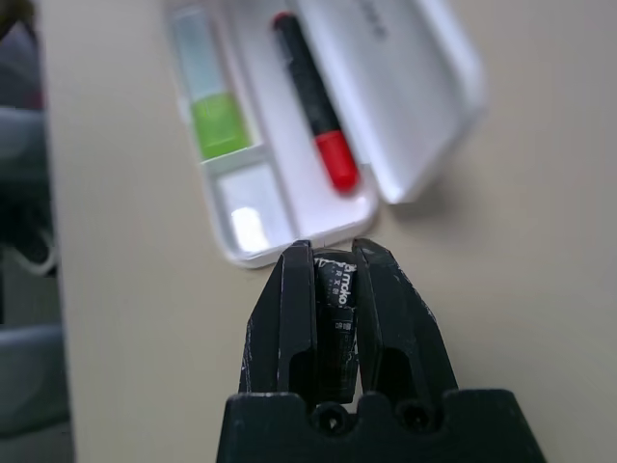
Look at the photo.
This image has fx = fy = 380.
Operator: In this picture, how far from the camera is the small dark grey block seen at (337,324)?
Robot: 10.8 centimeters
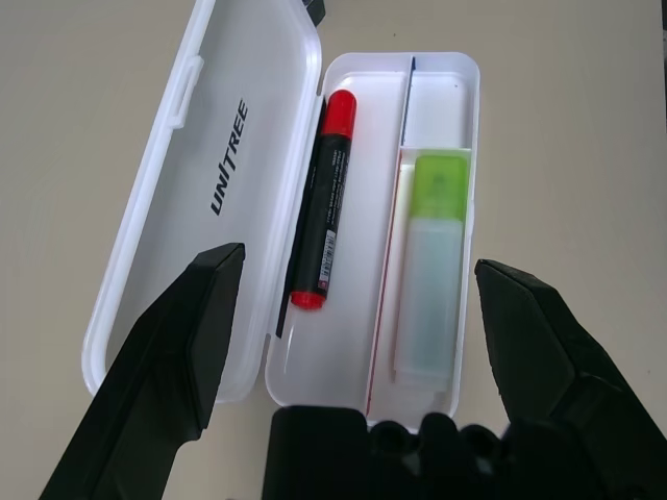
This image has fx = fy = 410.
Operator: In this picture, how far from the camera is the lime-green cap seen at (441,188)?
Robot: 20.4 centimeters
